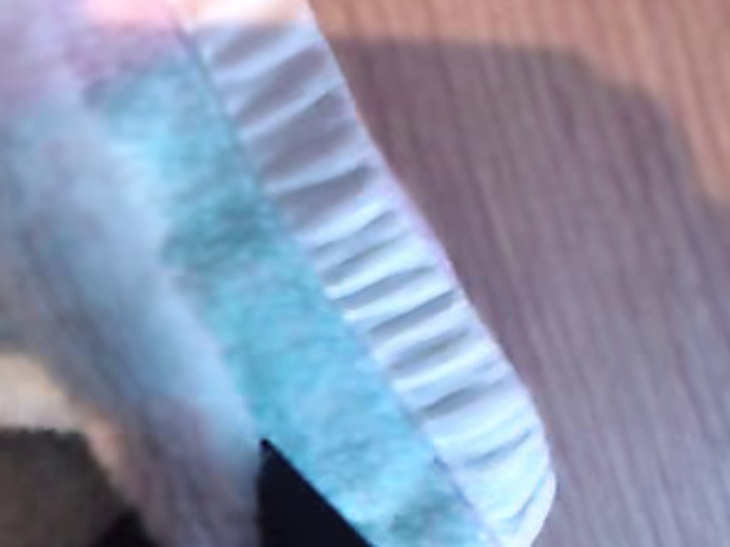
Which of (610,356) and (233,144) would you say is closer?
(233,144)

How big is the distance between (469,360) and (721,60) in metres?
0.051

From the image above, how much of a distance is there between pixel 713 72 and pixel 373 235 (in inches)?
1.99

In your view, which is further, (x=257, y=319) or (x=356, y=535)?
(x=257, y=319)

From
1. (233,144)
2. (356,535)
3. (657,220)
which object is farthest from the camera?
(657,220)

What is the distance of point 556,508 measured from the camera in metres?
0.159

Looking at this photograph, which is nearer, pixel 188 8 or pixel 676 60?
pixel 188 8

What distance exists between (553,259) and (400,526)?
0.130 ft

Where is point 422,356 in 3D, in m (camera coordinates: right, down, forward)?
(0.007, 0.010, 0.139)

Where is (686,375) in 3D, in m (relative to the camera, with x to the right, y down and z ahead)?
(0.043, 0.014, 0.160)

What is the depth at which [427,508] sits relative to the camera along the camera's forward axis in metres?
0.141

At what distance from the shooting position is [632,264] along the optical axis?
15.4cm

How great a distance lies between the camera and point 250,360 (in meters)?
0.132

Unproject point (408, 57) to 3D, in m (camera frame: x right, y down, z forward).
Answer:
(0.005, -0.026, 0.137)

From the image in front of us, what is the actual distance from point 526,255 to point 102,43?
61mm

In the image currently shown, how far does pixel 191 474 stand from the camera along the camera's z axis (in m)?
0.117

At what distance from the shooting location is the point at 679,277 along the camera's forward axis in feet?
0.513

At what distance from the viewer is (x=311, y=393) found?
135 mm

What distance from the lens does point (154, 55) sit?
12.5cm

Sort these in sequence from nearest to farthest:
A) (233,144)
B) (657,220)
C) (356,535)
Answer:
(356,535) → (233,144) → (657,220)

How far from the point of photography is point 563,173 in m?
0.147
